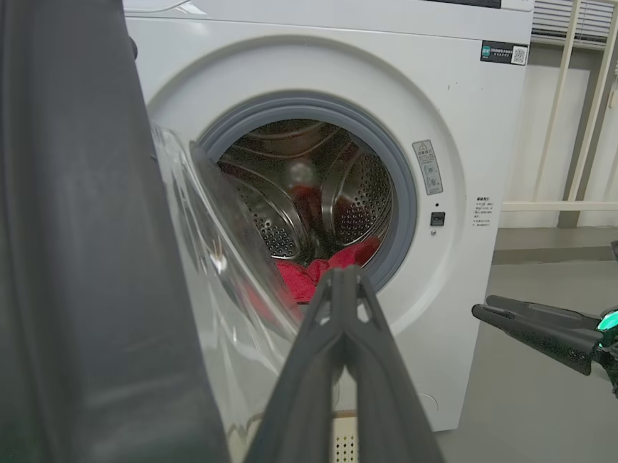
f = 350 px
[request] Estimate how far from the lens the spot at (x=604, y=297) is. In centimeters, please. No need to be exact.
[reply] around 96 cm
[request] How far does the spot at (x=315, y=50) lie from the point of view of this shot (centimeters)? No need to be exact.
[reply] around 42 cm
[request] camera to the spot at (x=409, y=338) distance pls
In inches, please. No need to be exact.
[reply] around 22 in
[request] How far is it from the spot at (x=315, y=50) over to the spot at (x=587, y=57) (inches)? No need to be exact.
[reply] around 43 in
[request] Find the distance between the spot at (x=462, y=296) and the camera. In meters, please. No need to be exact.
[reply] around 0.55 m
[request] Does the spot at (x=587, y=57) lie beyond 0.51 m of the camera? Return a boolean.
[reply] true
